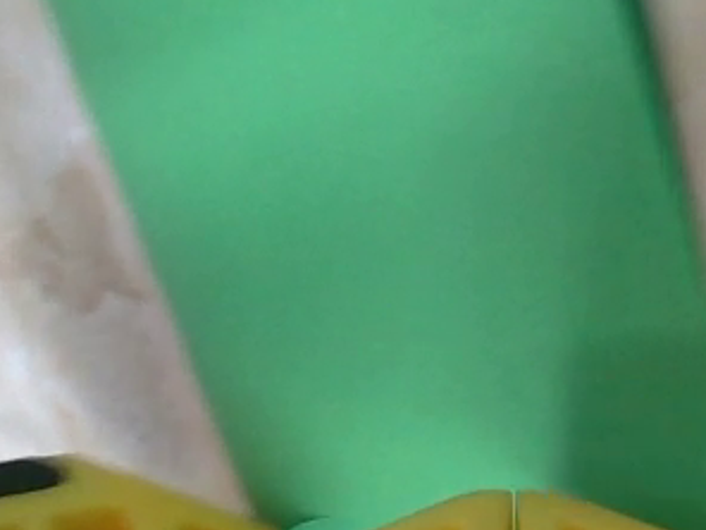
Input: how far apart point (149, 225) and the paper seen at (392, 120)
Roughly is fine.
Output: About 6 cm
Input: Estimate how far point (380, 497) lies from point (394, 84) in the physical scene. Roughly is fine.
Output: About 6 cm
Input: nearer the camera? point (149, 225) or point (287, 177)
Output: Point (287, 177)
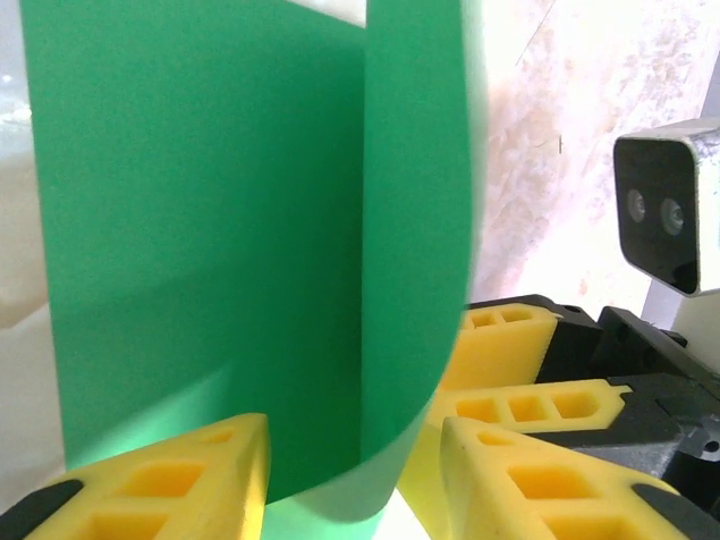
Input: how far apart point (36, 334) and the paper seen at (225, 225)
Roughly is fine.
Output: About 4 cm
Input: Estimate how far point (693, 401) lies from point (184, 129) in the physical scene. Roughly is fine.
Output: About 12 cm
